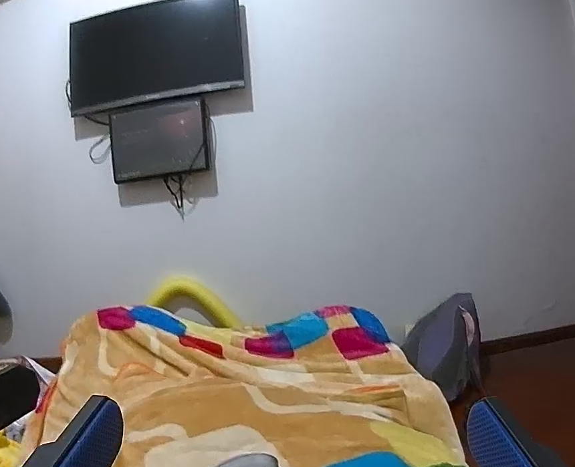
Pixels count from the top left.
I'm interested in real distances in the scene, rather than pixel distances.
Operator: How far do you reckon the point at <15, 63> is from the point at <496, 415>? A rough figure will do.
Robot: ~2.1 metres
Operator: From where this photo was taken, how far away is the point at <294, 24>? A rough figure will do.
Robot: Around 1.6 metres.
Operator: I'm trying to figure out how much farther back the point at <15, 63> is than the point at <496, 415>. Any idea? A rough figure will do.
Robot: About 1.4 metres.
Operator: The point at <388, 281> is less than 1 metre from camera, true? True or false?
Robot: false
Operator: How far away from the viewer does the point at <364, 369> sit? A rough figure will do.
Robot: The depth is 0.8 metres.
